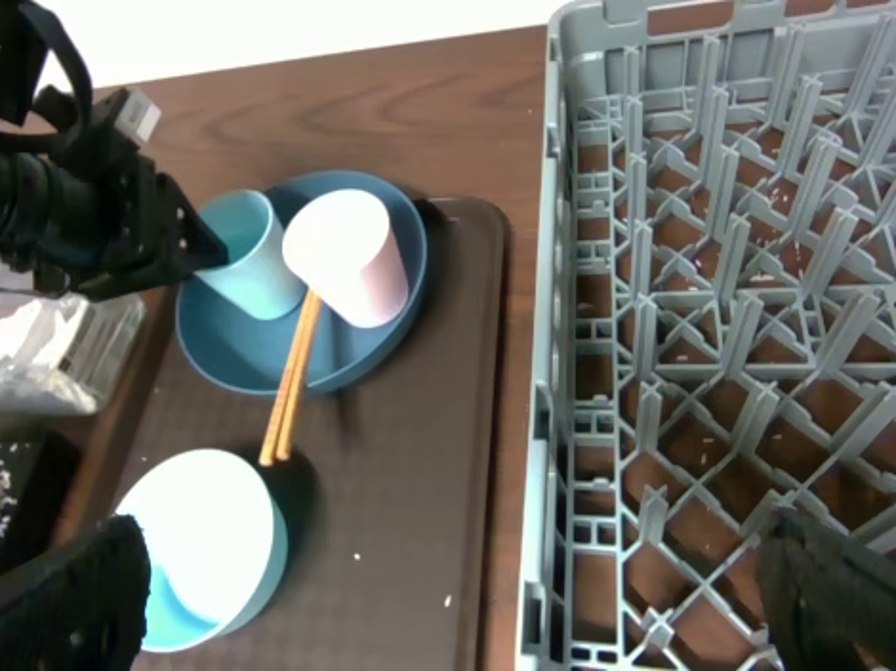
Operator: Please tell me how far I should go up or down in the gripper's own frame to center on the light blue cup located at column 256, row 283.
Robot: Down: 7.8 cm
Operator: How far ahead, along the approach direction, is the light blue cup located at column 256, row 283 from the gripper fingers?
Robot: 35.6 cm
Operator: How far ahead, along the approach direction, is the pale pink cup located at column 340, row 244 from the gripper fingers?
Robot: 34.4 cm
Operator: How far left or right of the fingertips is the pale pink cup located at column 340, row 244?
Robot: Left: 7.0 cm
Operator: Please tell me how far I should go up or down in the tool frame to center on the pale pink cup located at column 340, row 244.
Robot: Down: 4.6 cm
